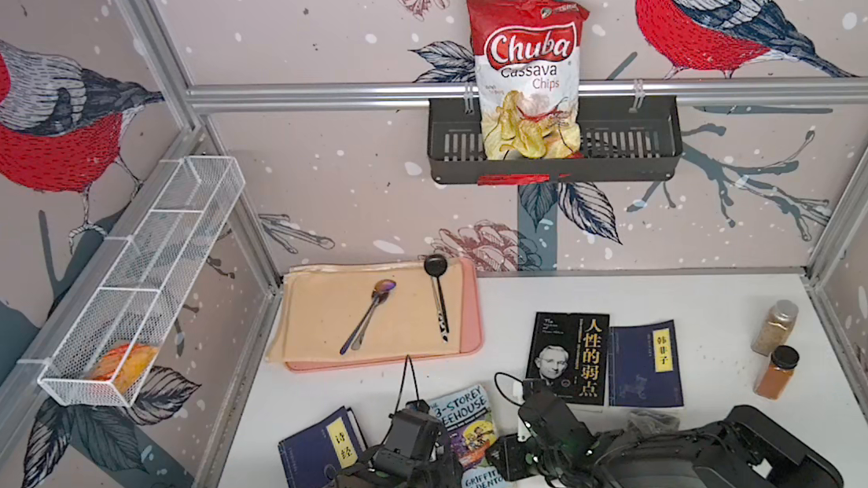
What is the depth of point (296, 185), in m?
1.116
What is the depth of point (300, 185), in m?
1.116
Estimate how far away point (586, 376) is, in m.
1.043
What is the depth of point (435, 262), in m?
1.230
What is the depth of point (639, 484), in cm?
66.3
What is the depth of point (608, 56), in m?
0.926
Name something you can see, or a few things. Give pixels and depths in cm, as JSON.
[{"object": "black ladle spoon", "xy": [435, 266], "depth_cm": 123.0}, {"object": "beige placemat", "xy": [359, 310], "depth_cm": 116.8}, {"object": "iridescent purple spoon", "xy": [382, 288], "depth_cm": 120.5}, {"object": "orange packet in shelf", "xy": [129, 364], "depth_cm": 67.2}, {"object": "orange spice jar", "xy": [773, 381], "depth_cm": 99.5}, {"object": "beige spice jar", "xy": [775, 327], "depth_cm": 103.4}]
